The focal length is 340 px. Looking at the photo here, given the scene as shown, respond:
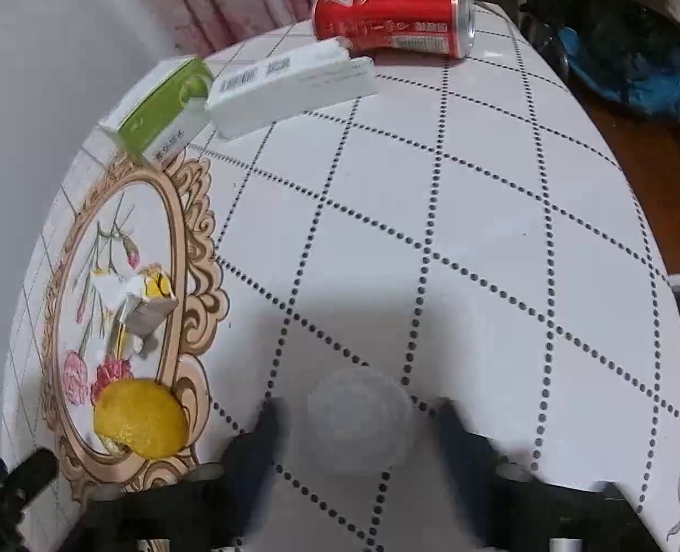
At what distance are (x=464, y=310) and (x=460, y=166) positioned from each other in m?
0.076

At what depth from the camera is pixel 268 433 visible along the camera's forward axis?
0.094 m

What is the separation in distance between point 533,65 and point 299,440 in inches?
10.92

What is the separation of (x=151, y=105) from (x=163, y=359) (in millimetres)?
184

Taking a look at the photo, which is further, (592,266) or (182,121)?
(182,121)

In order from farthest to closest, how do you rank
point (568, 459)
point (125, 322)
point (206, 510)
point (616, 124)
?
point (616, 124) > point (125, 322) > point (568, 459) > point (206, 510)

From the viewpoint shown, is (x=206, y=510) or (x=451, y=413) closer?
(x=206, y=510)

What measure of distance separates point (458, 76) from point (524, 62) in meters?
0.060

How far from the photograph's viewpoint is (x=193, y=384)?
0.145m

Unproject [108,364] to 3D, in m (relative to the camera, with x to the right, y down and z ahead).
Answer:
(-0.142, 0.048, 0.167)

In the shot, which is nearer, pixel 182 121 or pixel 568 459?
pixel 568 459

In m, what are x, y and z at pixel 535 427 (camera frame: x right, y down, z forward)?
(0.070, 0.053, 0.098)

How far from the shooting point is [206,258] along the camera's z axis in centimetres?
17.5

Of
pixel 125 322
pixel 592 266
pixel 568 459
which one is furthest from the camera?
pixel 125 322

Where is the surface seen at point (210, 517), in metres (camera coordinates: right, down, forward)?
(-0.033, 0.057, 0.063)

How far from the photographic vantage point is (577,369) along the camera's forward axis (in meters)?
0.102

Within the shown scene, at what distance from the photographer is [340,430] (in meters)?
0.118

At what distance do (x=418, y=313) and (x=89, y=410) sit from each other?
20.2 centimetres

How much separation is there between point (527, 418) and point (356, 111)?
0.624 feet

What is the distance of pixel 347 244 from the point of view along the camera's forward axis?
0.154m

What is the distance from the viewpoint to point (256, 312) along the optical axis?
0.151m

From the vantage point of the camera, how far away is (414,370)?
0.121m

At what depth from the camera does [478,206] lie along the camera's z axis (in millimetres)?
144
